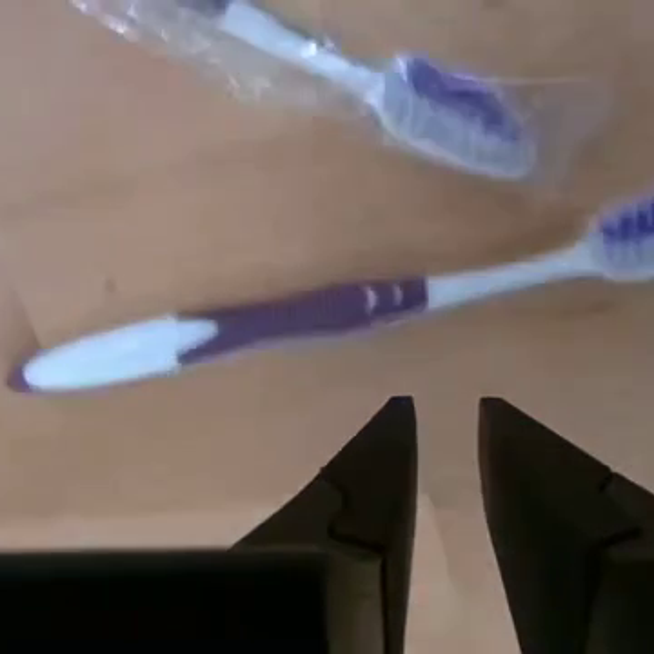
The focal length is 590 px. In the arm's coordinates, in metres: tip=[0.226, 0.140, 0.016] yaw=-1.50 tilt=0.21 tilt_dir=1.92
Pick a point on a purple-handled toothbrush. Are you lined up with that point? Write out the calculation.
Purple-handled toothbrush: at (362, 311)
Where the gripper would land: (468, 356)
Error right in the image ~ -0.023 m
Error up in the image ~ 0.010 m
Image right, in the arm's axes = (cos(yaw), sin(yaw)) = (cos(-1.50), sin(-1.50)) = (0.071, -0.997)
Image up, in the arm's axes = (-sin(yaw), cos(yaw)) = (0.997, 0.071)
Move = error right * image right + error up * image up = -0.023 * (0.071, -0.997) + 0.010 * (0.997, 0.071) = (0.008, 0.024) m
Target = tip + move = (0.226, 0.140) + (0.008, 0.024) = (0.234, 0.164) m
Length of the move = sqrt(0.008**2 + 0.024**2) = 0.025 m
Lined up (within 0.02 m)? 0.025 >= 0.02, so no
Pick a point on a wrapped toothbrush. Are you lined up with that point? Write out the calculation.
Wrapped toothbrush: at (362, 73)
Where the gripper would land: (468, 356)
Error right in the image ~ -0.024 m
Error up in the image ~ 0.059 m
Image right, in the arm's axes = (cos(yaw), sin(yaw)) = (cos(-1.50), sin(-1.50)) = (0.071, -0.997)
Image up, in the arm's axes = (-sin(yaw), cos(yaw)) = (0.997, 0.071)
Move = error right * image right + error up * image up = -0.024 * (0.071, -0.997) + 0.059 * (0.997, 0.071) = (0.057, 0.028) m
Target = tip + move = (0.226, 0.140) + (0.057, 0.028) = (0.283, 0.168) m
Length of the move = sqrt(0.057**2 + 0.028**2) = 0.064 m
Lined up (within 0.02 m)? 0.064 >= 0.02, so no
